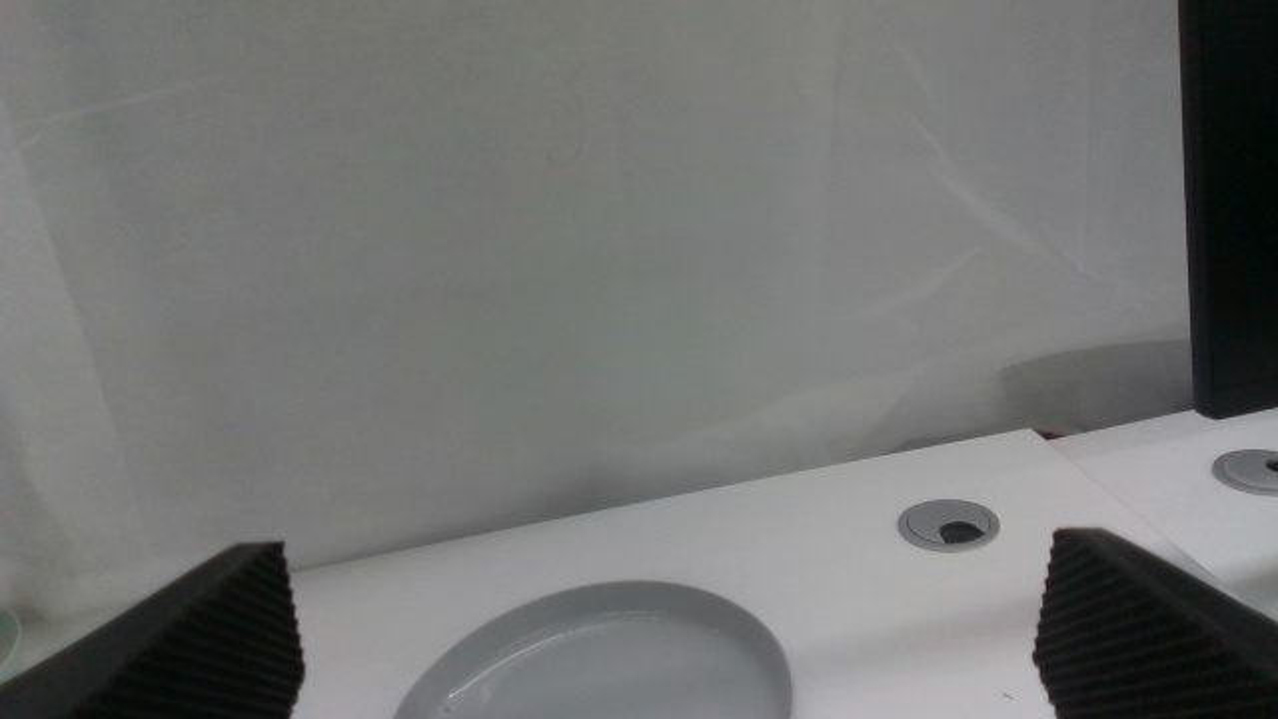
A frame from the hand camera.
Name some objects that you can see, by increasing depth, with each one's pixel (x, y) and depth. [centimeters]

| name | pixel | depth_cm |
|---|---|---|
| black monitor | [1229, 48] | 37.7 |
| gray plate | [626, 650] | 47.3 |
| gray cable grommet | [949, 526] | 53.8 |
| gray cable grommet | [1255, 472] | 55.6 |

